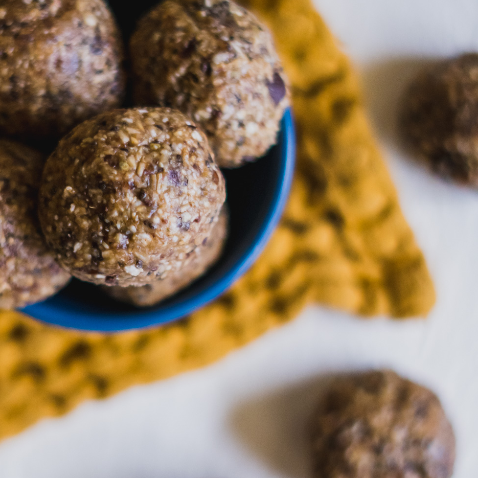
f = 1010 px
Question: Is the breadth of the oatmeal ball at (130, 196) smaller than 0.1 metres? Answer in JSON.
Answer: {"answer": true}

Question: I'd like to know the distance between the blue ceramic bowl at (244, 181) and the oatmeal ball at (130, 196). (in m) Answer in JSON.
Answer: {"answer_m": 0.057}

Question: The oatmeal ball at (130, 196) vs the blue ceramic bowl, which is nearer the lens? Answer in JSON.
Answer: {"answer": "oatmeal ball"}

